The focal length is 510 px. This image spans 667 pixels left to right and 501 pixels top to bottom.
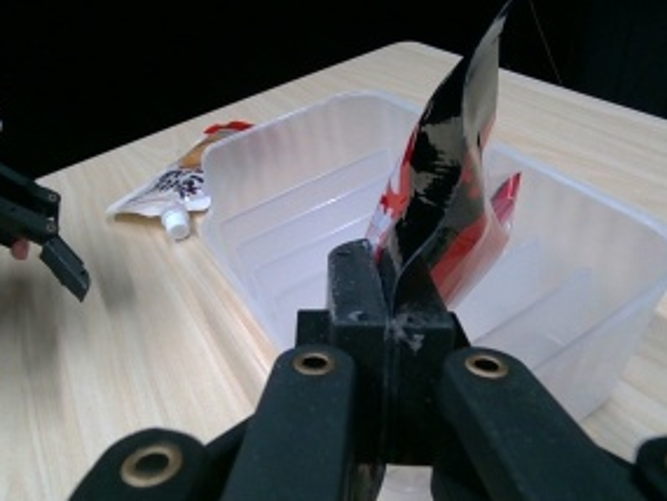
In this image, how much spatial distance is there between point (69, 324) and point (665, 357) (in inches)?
14.27

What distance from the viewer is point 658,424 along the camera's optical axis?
23.7cm

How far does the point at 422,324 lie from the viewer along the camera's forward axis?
7.7 centimetres

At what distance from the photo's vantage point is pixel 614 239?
0.734ft

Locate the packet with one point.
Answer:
(445, 186)

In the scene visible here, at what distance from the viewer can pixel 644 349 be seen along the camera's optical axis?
10.57 inches

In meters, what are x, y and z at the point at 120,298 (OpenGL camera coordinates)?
(-0.152, -0.034, -0.359)

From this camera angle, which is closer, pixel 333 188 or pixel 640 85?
pixel 333 188

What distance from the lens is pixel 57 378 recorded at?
310 mm

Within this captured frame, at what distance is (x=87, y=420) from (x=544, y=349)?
0.814 feet

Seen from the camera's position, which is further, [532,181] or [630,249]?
[532,181]

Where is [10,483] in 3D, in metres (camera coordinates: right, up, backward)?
(-0.168, -0.121, -0.260)

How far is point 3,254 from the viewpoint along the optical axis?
0.424 metres

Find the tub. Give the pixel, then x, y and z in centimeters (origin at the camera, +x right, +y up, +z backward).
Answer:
(576, 314), at (11.8, -3.1, -25.1)

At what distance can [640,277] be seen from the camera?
21.8 cm

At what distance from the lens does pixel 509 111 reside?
0.491 meters

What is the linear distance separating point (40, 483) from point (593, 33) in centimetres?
158.4

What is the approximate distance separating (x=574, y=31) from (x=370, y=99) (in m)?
1.360

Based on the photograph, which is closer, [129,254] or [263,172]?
[263,172]
